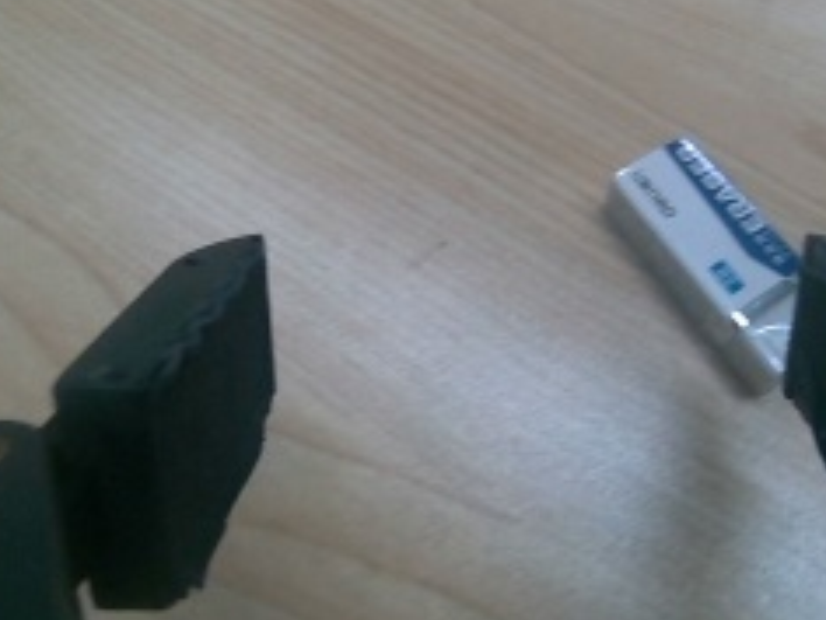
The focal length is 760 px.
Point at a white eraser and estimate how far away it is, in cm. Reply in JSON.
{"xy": [694, 229], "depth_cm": 12.7}
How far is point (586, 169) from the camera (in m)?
0.146
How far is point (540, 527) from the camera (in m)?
0.117
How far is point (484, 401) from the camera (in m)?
0.126
